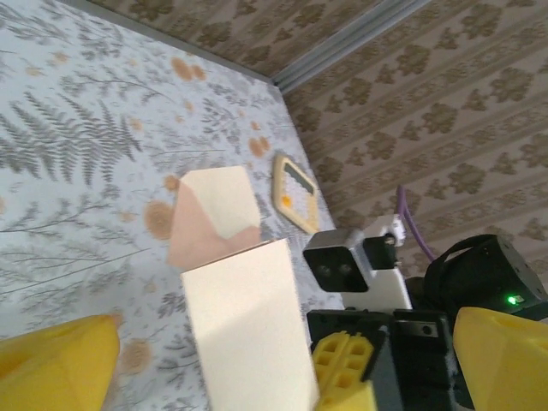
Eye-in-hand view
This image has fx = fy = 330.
the spot at pixel <392, 287> compared to the letter @ <247, 334>, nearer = The letter @ <247, 334>.
the spot at pixel <259, 128> compared to the envelope @ <209, 214>, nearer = The envelope @ <209, 214>.
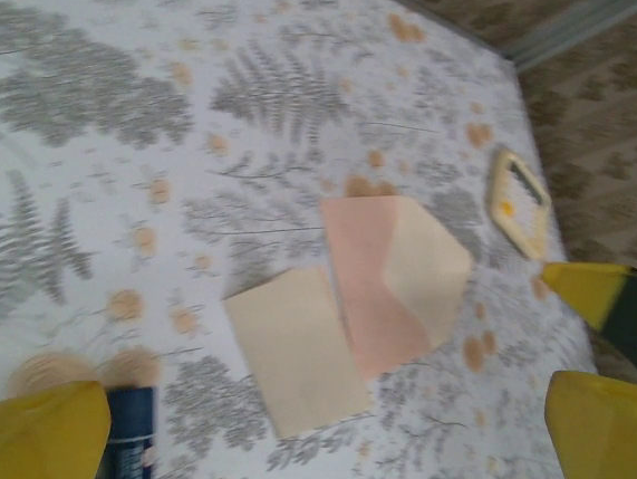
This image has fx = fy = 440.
the spot at pixel <17, 48> compared to the envelope @ <384, 288>, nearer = The spot at pixel <17, 48>.
the spot at pixel <489, 396> compared to the letter @ <298, 351>, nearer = The letter @ <298, 351>.
